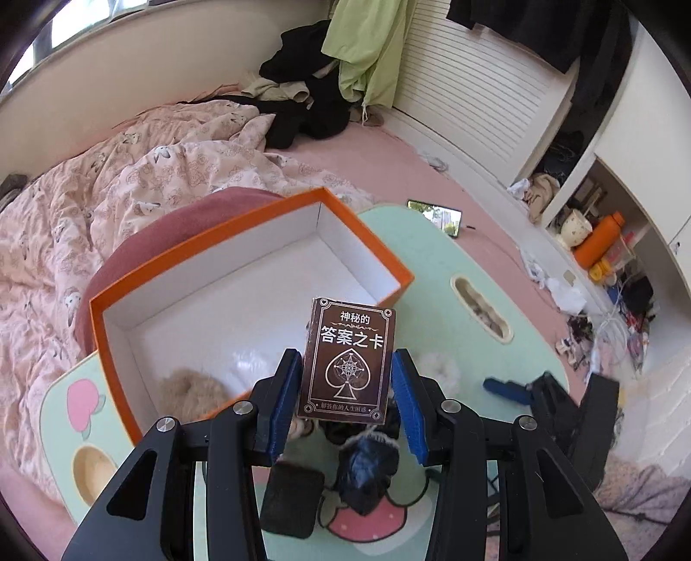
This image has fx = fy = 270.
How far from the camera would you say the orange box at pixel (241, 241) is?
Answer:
0.227 m
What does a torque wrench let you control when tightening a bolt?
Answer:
How much turning force is applied
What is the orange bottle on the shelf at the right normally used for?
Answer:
It is normally used for holding a liquid.
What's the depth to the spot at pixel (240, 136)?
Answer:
0.579 m
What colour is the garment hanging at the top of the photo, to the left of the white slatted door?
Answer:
Light green
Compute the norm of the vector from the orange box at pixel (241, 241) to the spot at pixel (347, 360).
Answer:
0.168 m
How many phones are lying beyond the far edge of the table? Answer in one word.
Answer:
One
